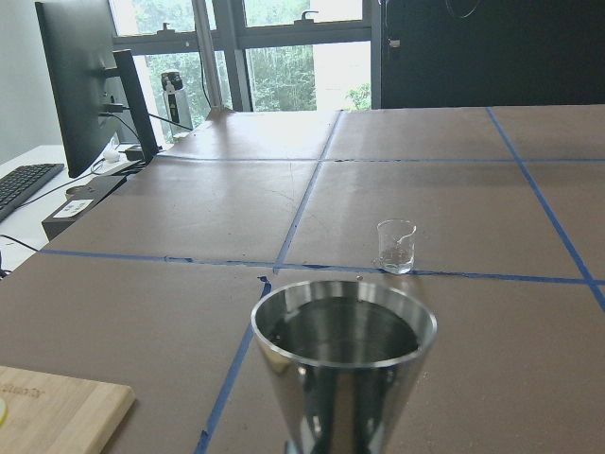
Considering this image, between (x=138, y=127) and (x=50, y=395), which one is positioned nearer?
(x=50, y=395)

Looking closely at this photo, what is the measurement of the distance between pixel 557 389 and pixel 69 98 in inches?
34.59

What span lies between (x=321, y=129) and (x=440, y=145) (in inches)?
13.83

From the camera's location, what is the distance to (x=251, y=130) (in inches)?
50.54

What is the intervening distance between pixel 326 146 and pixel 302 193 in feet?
0.92

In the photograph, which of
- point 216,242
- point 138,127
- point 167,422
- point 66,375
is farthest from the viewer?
point 138,127

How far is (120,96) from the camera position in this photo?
1.13 metres

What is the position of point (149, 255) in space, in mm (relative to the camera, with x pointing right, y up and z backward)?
(-247, -43, -710)

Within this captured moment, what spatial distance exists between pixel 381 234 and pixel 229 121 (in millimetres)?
917

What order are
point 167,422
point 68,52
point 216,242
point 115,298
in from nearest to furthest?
point 167,422 < point 115,298 < point 216,242 < point 68,52

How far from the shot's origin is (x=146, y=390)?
1.524 ft

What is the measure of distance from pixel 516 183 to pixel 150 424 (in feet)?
2.40

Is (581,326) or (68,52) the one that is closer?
(581,326)

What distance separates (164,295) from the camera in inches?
24.15

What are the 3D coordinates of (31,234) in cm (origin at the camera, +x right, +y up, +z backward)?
(-64.0, -1.1, -103.4)

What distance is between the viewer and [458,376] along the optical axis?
444 millimetres

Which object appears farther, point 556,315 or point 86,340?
point 86,340

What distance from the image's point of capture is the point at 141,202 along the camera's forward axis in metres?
0.90

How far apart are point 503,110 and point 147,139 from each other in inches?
38.45

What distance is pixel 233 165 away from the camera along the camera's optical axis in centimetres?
104.8

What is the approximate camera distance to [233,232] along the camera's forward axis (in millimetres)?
756

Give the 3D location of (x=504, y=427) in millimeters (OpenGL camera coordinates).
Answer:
(180, -177, -392)

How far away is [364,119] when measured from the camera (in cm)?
129.8
